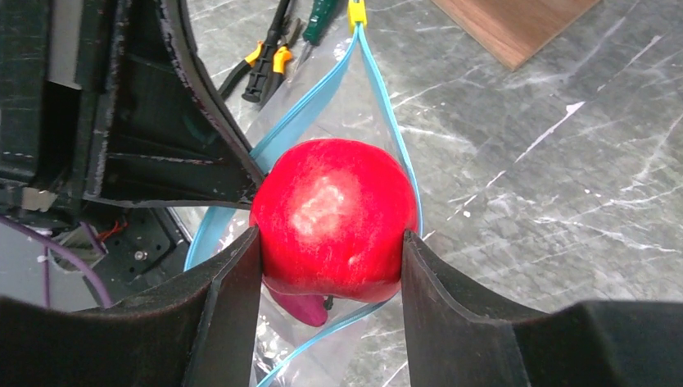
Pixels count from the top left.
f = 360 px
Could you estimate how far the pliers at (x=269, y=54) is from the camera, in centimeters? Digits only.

43.4

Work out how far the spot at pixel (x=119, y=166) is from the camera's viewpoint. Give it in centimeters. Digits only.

15.1

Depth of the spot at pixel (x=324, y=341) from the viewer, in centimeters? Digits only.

36.8

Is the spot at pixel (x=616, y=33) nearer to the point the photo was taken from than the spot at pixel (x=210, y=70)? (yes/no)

Yes.

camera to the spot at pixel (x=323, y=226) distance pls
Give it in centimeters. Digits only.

12.8

